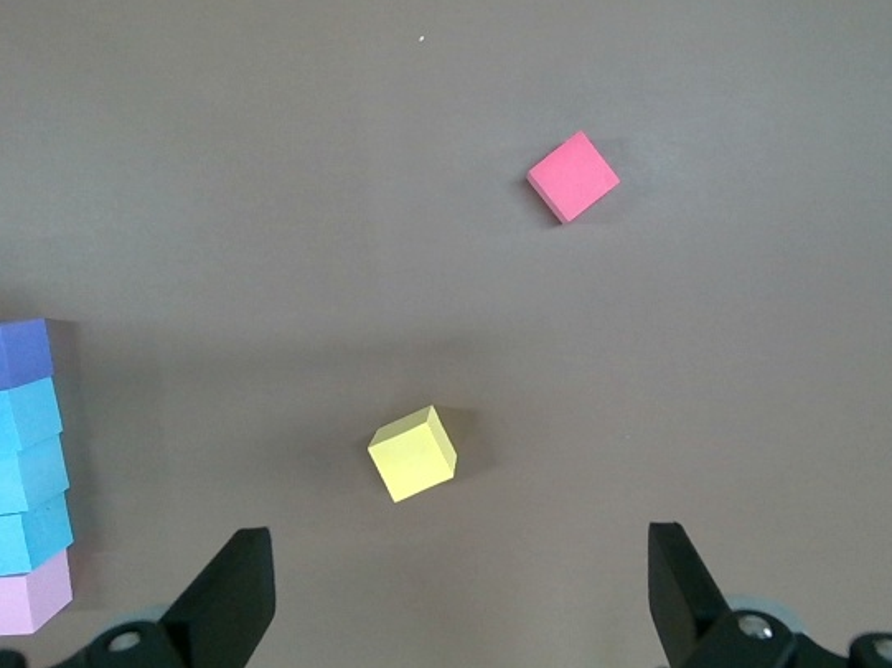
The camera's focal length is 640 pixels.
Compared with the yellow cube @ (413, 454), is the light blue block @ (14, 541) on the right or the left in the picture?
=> left
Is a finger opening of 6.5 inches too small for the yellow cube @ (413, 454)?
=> nope
